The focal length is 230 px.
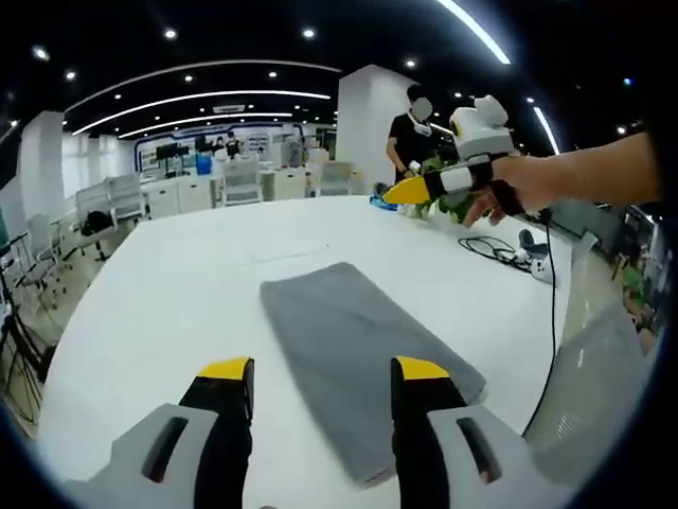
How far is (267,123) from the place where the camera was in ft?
17.902

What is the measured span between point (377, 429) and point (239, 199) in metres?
2.672

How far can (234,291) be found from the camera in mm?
395

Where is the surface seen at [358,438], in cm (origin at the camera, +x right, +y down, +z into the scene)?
(2.8, 18.4, 17.6)

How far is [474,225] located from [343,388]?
1053mm

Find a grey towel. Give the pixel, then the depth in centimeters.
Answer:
(355,355), 28.4 centimeters

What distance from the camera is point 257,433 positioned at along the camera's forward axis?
6.81 inches

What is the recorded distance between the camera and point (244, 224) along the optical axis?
0.744 meters

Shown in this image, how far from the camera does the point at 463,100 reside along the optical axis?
119.23 inches

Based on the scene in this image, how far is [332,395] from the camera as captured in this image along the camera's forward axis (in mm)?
228

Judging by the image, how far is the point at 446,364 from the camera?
253 millimetres

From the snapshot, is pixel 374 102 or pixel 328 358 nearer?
pixel 328 358

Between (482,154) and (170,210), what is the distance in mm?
2806

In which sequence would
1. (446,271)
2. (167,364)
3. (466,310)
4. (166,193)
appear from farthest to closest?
(166,193)
(446,271)
(466,310)
(167,364)

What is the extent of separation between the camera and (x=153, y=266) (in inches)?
17.44

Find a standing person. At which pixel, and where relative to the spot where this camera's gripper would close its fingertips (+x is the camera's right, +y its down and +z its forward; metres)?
(408, 138), offset (0.607, -0.996, 1.396)

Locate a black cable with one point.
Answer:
[493,248]

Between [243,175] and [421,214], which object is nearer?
[421,214]

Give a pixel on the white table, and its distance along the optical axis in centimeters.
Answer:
(170,286), 38.0 centimeters

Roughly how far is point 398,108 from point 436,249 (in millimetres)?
3278

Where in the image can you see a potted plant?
(441, 204)

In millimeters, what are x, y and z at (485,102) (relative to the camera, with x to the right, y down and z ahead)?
(180, -183, 167)
